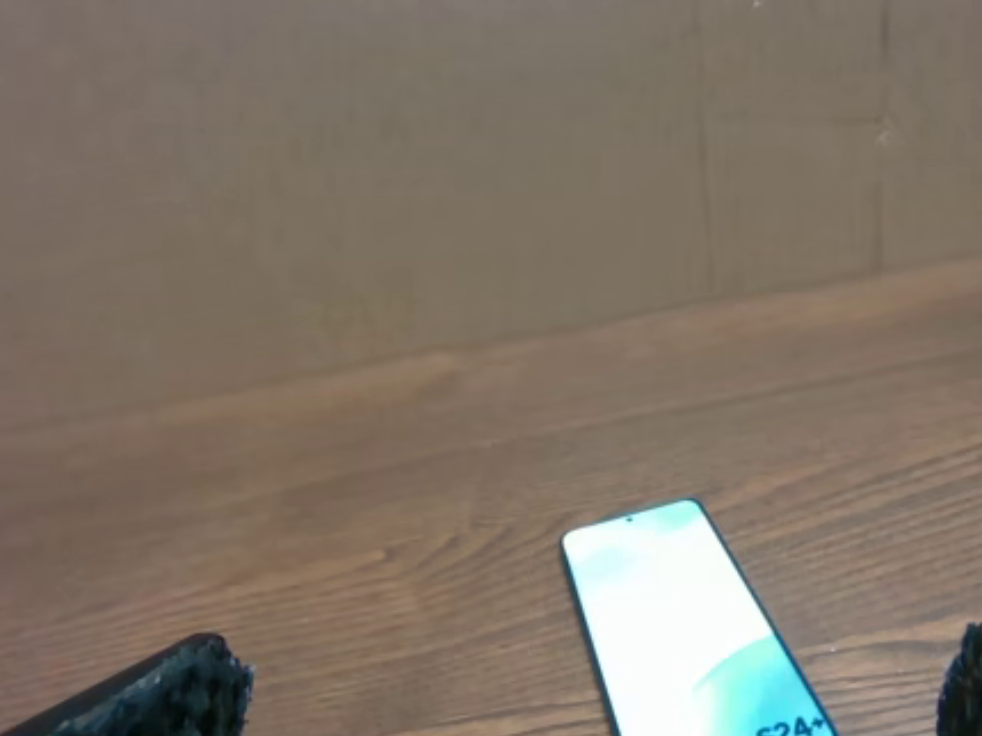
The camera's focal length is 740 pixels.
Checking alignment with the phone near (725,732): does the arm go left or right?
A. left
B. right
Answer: B
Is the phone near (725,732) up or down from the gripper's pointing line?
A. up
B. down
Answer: B
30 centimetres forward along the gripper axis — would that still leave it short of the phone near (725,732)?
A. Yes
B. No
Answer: B
